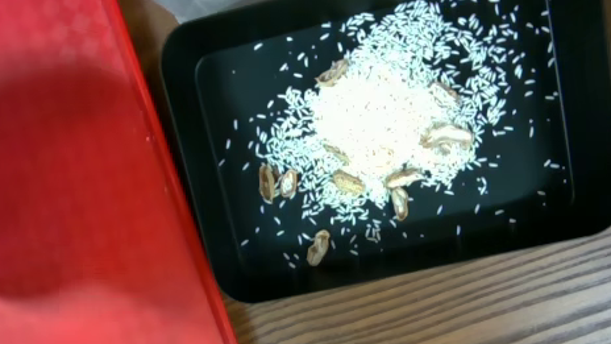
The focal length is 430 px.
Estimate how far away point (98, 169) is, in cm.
32.1
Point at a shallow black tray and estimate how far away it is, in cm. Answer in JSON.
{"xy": [223, 78], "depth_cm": 30.5}
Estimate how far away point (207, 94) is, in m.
0.308
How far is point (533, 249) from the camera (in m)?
0.310
